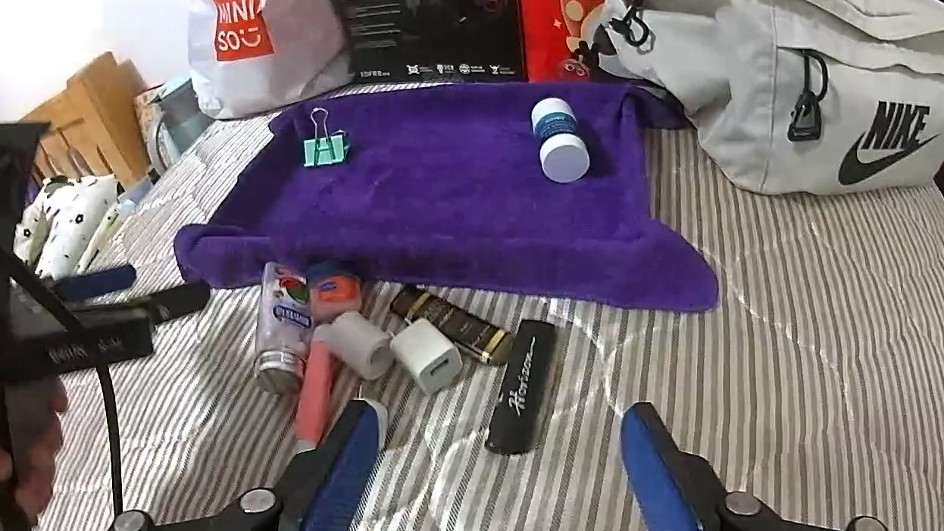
Input: To widen the gap between the green binder clip and the blue-and-white bottle located at (x=560, y=141) by nudging only the blue-and-white bottle located at (x=560, y=141), which side of the blue-and-white bottle located at (x=560, y=141) do you touch, right or left, in the camera's view?
Output: left
Input: Suppose the planner mirrors the frame horizontally. Which side, left or right, holds the grey Nike bag located at (x=816, y=70)?
Output: left
Input: With the origin at the blue-and-white bottle located at (x=560, y=141) and x increasing to the right in the image, is the green binder clip's x coordinate positive or negative?
Output: negative
